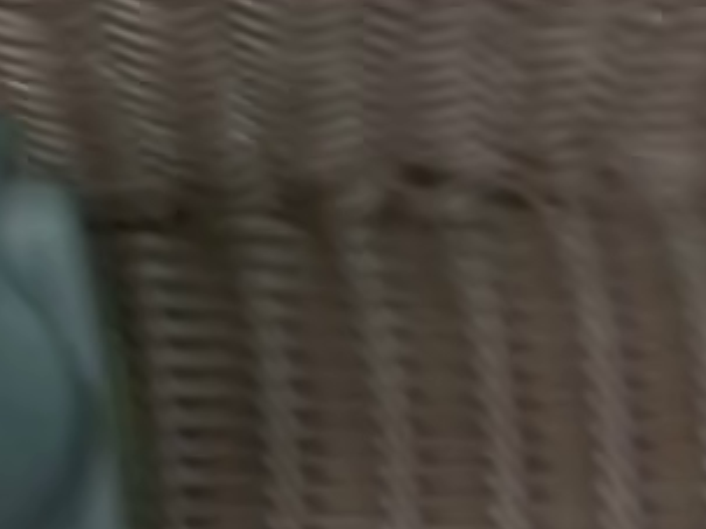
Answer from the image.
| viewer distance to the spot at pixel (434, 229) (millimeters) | 272 |
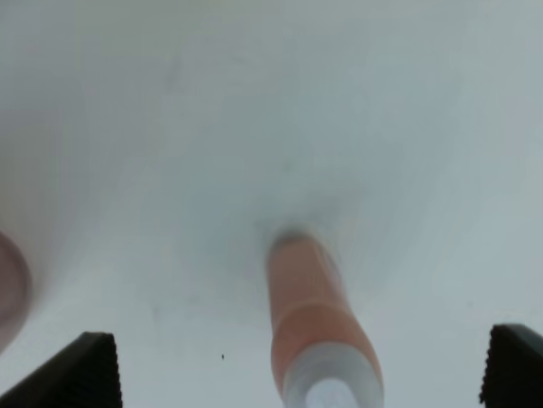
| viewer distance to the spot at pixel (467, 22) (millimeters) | 245 |
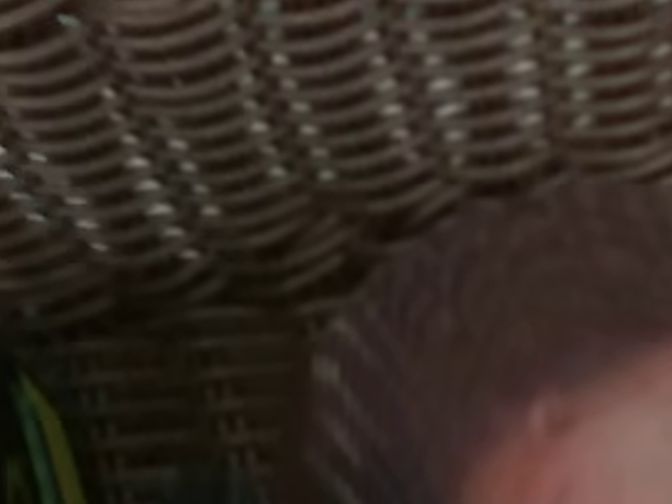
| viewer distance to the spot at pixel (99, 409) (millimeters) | 266 |
